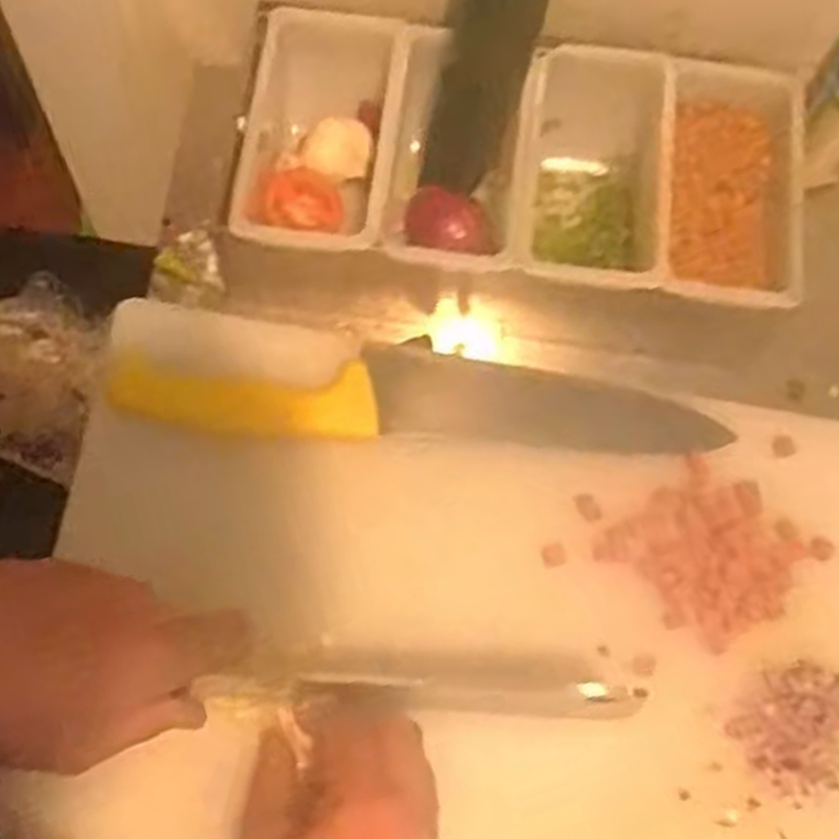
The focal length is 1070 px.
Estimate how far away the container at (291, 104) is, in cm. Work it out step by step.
Edges: (340, 12), (298, 249)
Actual size ≈ 12.8 cm
Size in pixels = √((340 − 298)² + (249 − 12)²) = 241 px
Depth = focal length × actual size ÷ size in pixels = 1070 × 12.8 ÷ 241 = 56.8 cm
